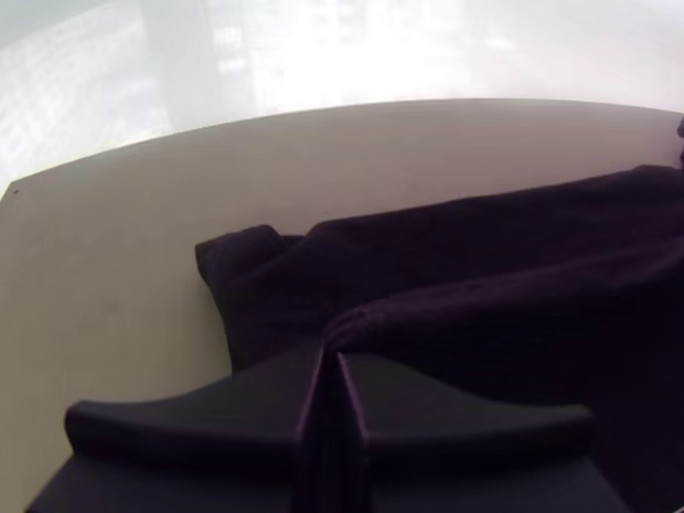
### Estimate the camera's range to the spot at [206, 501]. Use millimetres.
35 mm

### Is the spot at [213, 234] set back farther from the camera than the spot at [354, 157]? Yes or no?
no

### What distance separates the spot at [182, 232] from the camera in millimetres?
232 mm

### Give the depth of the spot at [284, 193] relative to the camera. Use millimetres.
254 mm

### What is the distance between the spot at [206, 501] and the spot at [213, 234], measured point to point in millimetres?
210 mm

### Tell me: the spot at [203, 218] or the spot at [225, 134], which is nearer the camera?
the spot at [203, 218]

